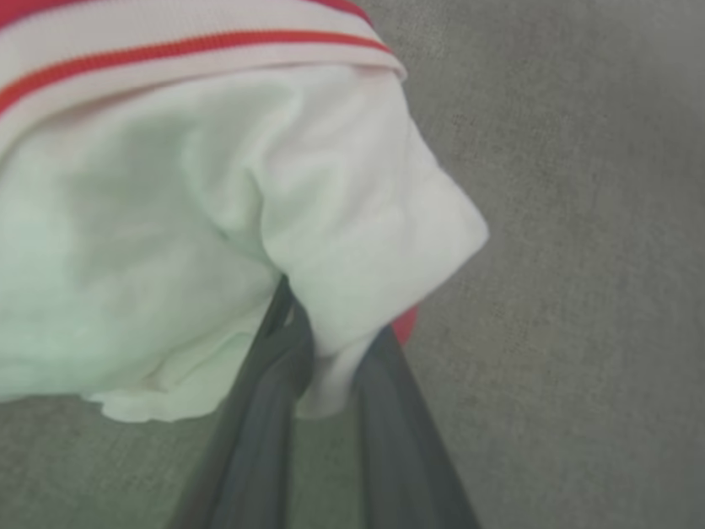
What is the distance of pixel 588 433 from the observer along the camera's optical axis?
131 millimetres

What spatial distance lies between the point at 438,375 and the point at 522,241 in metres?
0.059

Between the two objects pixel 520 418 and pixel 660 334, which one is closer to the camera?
pixel 520 418

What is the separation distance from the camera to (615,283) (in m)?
0.153

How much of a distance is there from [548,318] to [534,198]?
4.7 centimetres

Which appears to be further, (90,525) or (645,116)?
(645,116)

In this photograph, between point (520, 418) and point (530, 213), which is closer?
point (520, 418)

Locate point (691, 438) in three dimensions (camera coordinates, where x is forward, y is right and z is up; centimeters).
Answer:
(13.9, 11.4, -5.8)

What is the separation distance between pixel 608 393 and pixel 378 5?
0.184 m

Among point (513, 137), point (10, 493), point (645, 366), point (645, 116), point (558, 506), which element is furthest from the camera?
point (645, 116)

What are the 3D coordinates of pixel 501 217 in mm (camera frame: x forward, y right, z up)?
(152, 54, 17)

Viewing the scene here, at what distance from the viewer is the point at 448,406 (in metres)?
0.125

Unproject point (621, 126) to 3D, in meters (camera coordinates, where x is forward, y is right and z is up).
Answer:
(0.184, 0.122, 0.062)

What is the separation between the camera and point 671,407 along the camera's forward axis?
14.1 cm

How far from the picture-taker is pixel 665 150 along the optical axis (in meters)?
0.184

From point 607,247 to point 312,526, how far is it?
0.140 m

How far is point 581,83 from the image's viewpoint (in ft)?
0.619

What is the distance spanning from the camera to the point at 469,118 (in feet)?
0.544

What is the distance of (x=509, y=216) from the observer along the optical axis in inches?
6.01

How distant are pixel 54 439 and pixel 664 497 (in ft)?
0.587

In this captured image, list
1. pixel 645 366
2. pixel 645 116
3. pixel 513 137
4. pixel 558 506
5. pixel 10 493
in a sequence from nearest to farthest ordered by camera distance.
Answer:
pixel 10 493, pixel 558 506, pixel 645 366, pixel 513 137, pixel 645 116

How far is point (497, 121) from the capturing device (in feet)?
0.553
